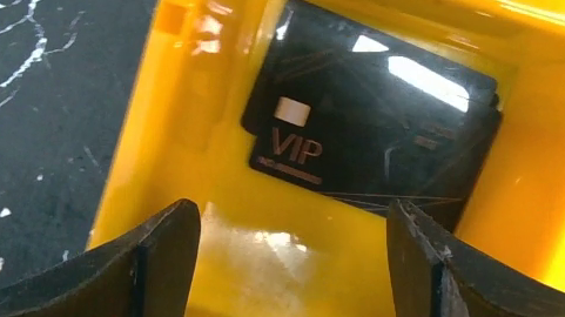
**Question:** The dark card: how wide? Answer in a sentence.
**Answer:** The width across the dark card works out to 9.1 centimeters.

